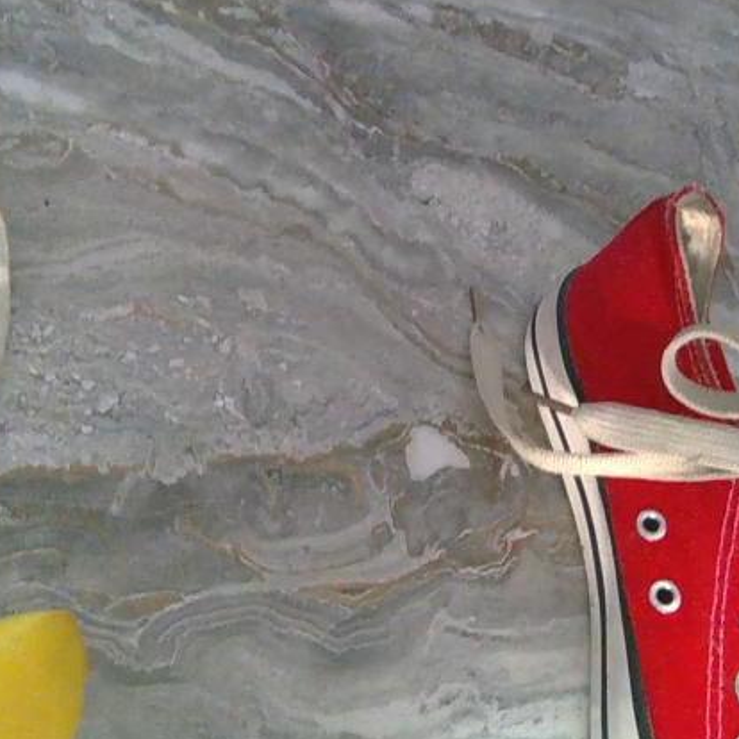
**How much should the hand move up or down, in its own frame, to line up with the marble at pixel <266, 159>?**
34 mm up

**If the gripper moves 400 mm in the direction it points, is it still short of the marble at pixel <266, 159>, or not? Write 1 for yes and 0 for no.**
0

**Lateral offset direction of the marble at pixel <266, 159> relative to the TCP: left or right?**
Left

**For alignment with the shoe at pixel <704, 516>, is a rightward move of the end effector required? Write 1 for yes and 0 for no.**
1

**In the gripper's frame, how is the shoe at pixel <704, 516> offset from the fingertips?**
73 mm right, 41 mm down and 84 mm forward

